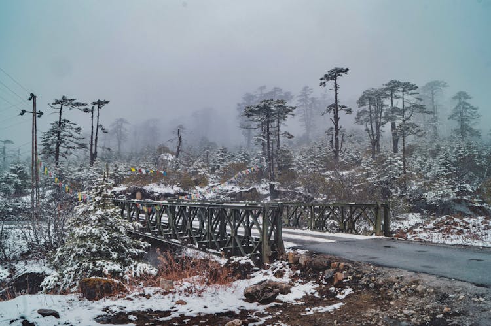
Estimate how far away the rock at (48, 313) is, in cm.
535.5
